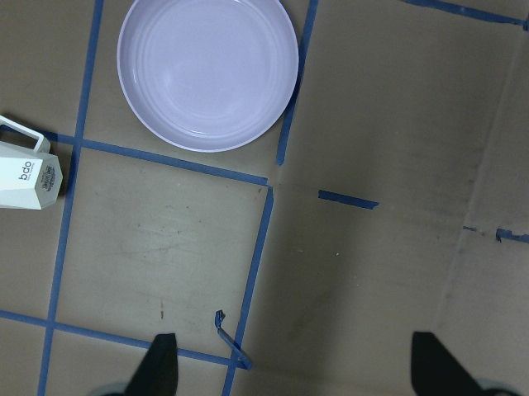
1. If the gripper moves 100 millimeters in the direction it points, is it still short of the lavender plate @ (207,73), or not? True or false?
True.
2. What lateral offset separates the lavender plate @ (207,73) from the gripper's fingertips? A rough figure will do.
Left: 0.08 meters.
